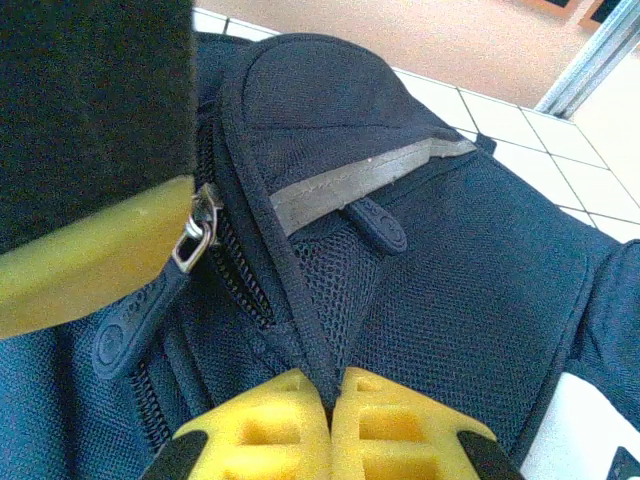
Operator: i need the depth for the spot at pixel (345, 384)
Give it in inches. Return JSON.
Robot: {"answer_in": 3.2}
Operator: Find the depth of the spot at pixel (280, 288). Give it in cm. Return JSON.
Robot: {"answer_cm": 10.0}
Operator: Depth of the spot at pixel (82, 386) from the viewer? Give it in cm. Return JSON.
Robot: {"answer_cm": 12.2}
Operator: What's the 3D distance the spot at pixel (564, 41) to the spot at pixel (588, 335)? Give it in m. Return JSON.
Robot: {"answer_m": 0.514}
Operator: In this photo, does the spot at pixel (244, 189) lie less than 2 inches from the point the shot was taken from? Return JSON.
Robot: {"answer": false}
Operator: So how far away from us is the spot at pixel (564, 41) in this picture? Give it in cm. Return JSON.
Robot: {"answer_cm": 56.6}
